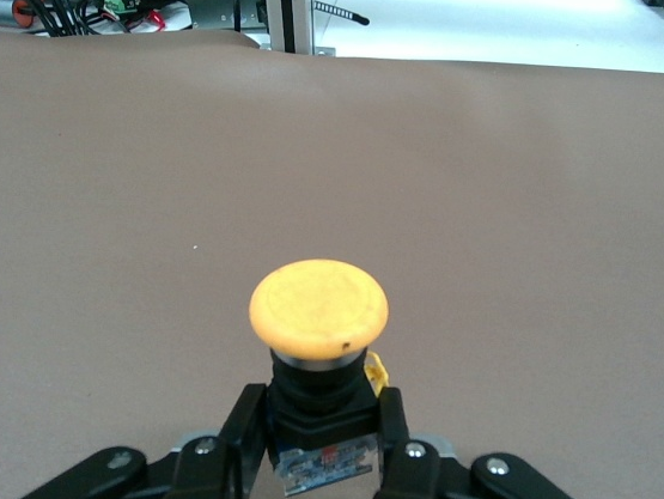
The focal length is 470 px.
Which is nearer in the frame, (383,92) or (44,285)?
(44,285)

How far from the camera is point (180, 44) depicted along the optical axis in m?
0.493

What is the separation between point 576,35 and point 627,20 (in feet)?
0.314

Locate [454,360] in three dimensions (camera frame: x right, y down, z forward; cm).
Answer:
(6.4, 5.8, 23.9)

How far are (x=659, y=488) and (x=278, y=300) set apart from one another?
0.196 metres

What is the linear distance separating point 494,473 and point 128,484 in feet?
0.275

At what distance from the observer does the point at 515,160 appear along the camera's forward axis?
0.358m

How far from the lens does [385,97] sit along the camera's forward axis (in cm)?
42.3

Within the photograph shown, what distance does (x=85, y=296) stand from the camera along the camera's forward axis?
0.887 feet

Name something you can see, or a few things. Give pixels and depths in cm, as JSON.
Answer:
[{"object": "button", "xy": [320, 378], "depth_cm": 12.7}]

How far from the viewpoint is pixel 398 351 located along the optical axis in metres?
0.244

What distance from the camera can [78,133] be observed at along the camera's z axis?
384mm

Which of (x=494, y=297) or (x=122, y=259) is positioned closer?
(x=494, y=297)

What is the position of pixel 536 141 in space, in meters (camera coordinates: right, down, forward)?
(0.169, -0.089, 0.376)

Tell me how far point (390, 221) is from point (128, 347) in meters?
0.175

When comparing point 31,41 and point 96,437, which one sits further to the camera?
point 31,41

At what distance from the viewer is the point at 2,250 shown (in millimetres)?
295

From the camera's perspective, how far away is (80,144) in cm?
37.3
